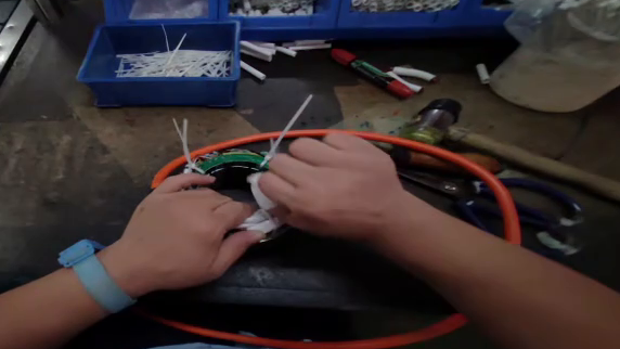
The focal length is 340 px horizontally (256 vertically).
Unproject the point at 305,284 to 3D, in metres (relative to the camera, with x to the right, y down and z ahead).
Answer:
(-0.007, 0.140, 0.337)

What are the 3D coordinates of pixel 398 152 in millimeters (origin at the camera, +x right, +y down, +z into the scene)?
(87, -30, 425)

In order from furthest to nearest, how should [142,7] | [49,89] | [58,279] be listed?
[142,7], [49,89], [58,279]

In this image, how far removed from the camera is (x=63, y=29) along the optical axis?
472 mm

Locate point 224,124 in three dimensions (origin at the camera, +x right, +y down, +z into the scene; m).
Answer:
(-0.108, -0.084, 0.424)

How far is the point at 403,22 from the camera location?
1.728ft

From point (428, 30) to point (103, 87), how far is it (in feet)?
1.459

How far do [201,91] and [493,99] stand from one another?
1.190 ft

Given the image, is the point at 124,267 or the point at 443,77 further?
the point at 443,77

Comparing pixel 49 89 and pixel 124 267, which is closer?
pixel 124 267

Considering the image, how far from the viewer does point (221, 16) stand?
1.489 ft

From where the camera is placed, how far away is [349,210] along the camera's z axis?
0.757 ft

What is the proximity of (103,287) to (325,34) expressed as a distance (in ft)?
1.649

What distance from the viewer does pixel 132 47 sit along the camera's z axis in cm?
48.3

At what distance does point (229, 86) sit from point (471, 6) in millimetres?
335

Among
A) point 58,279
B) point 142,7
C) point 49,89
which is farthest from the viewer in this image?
point 142,7

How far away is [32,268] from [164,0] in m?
0.514

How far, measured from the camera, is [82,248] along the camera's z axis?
204 mm

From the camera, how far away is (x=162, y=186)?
24.4cm

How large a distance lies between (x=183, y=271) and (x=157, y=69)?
0.381 m

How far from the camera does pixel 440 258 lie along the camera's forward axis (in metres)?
0.248

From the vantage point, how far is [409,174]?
1.404ft

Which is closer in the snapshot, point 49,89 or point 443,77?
point 49,89
